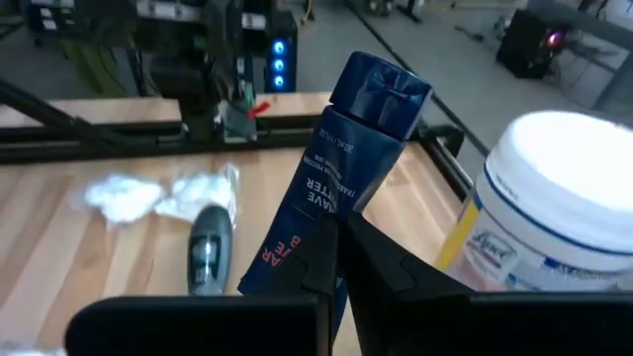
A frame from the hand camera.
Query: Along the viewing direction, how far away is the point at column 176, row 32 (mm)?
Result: 270 millimeters
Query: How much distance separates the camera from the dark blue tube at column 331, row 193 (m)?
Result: 0.106 meters
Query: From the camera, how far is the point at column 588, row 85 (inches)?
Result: 108.8 inches
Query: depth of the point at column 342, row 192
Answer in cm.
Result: 10.4 centimeters
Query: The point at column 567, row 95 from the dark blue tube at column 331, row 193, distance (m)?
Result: 3.543 meters
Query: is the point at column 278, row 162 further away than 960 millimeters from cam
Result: no
